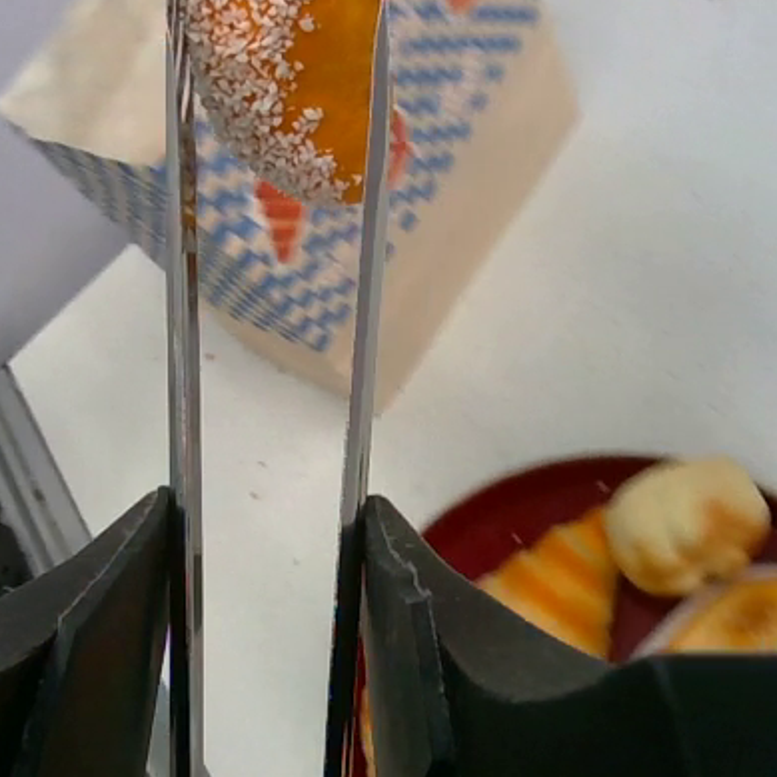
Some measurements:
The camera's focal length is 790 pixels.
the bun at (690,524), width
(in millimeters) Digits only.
74

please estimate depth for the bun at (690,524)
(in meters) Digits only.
0.367

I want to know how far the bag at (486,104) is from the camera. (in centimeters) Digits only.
50.1

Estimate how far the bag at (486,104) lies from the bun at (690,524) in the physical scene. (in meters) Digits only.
0.294

